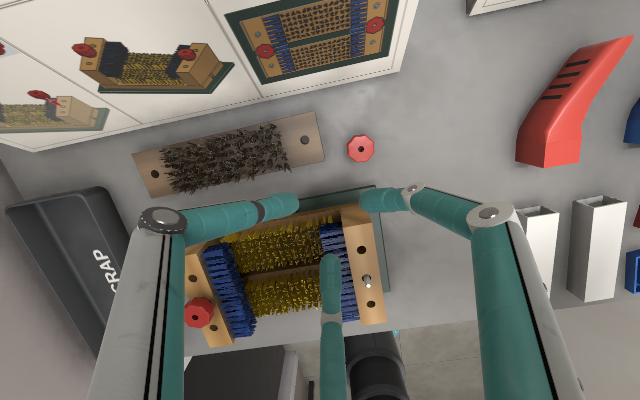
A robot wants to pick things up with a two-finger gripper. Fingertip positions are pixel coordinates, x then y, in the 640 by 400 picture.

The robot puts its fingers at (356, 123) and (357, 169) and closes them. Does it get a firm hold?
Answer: Yes

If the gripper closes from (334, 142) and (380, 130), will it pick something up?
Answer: No

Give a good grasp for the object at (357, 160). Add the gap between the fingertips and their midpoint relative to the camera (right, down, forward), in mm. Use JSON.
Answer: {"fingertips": [[343, 163], [376, 129]], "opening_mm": 51, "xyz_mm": [44, -59, 287]}

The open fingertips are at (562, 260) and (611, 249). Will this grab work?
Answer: Yes

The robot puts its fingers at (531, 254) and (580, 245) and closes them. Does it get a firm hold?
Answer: No

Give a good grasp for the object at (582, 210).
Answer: [[553, 246], [624, 233]]

